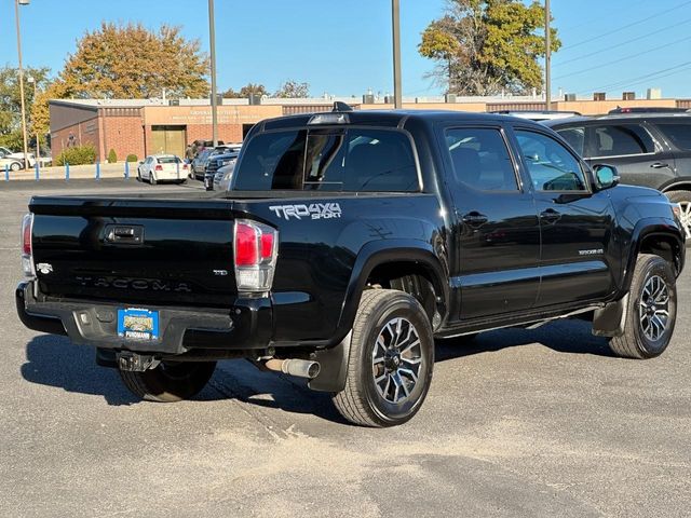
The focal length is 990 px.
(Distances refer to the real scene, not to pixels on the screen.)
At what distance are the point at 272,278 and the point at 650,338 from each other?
393 centimetres

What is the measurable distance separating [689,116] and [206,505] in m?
11.9

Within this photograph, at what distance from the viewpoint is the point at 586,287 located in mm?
7363

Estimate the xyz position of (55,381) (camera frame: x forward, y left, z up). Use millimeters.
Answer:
(7367, 2161, -914)

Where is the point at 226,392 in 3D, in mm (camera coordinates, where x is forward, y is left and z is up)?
(7035, 849, -949)

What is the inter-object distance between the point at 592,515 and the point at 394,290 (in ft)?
6.61

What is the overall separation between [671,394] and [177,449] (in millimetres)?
3383

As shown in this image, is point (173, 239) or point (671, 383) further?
point (671, 383)

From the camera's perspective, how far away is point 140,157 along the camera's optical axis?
69.7 m

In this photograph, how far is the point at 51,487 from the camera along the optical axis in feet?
16.3

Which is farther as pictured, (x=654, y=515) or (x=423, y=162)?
(x=423, y=162)

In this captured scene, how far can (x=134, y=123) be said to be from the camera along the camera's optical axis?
6900 cm

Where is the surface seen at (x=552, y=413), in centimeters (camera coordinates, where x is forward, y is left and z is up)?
(628, -131, -98)

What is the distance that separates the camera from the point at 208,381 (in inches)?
287

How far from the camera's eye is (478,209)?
21.3 feet

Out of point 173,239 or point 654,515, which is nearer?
point 654,515

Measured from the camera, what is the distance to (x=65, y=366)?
7898 millimetres

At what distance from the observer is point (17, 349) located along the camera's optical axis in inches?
339

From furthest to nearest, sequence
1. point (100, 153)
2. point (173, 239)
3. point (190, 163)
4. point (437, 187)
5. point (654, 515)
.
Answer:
point (100, 153) → point (190, 163) → point (437, 187) → point (173, 239) → point (654, 515)

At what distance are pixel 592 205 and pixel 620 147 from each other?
7374mm

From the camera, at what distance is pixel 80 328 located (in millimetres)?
5684

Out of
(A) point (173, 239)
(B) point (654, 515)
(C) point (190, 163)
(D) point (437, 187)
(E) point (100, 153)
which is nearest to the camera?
(B) point (654, 515)

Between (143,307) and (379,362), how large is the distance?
1.43 metres
